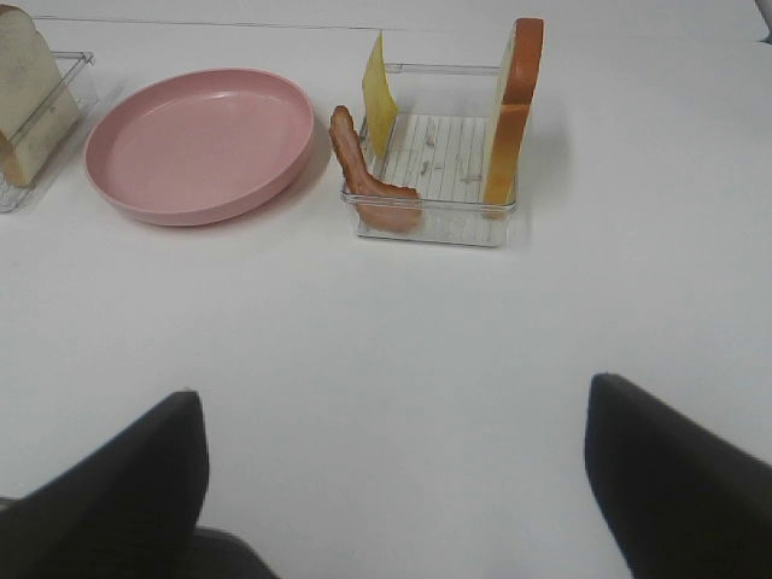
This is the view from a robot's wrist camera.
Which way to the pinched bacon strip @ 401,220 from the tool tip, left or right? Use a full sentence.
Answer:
The side of the gripper that the pinched bacon strip @ 401,220 is on is the right.
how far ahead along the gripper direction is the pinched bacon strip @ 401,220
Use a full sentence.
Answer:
Along the tool axis, the pinched bacon strip @ 401,220 sits beyond the tool tip by 34.7 centimeters.
